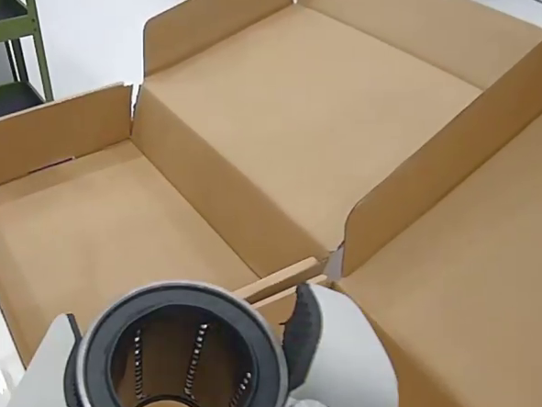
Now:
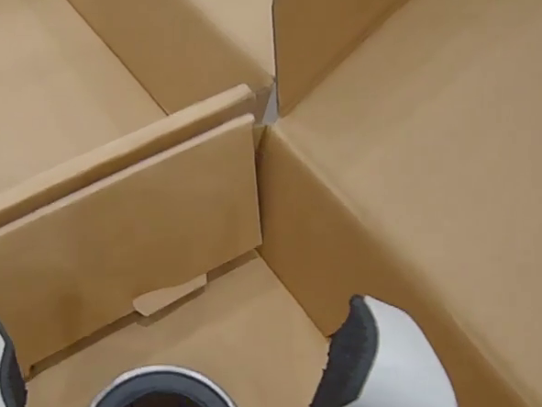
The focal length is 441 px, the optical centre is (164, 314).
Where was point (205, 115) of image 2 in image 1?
[291, 275]
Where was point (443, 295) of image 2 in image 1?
[450, 390]
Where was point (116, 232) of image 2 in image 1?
hidden
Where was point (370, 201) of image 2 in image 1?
[400, 332]
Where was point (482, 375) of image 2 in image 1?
out of view
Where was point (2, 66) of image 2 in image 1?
[125, 224]
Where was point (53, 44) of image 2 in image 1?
[161, 209]
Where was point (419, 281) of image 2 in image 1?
[435, 381]
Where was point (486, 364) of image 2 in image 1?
out of view
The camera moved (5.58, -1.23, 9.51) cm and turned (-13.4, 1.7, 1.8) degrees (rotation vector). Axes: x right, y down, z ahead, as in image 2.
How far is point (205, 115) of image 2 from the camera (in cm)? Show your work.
Match in image 1: (291, 275)
Lens distortion: small
Corrected for the turn = (291, 275) rotated by (13.4, -1.7, -1.8) degrees = (280, 164)
Parallax in x = 280 - 205 = 75 px
Pixels from centre = 280 - 164 = 116 px
Depth = (focal length * move right - pixels from centre * move ahead) / parallax = (441 * 5.58 - 116 * 9.51) / 75 = (2460.78 - 1103.16) / 75 = 1357.62 / 75 = 18.1 cm
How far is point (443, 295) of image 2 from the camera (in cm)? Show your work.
Match in image 1: (450, 390)
Lens distortion: too large to triangulate
Estimated depth ~ 13.4 cm
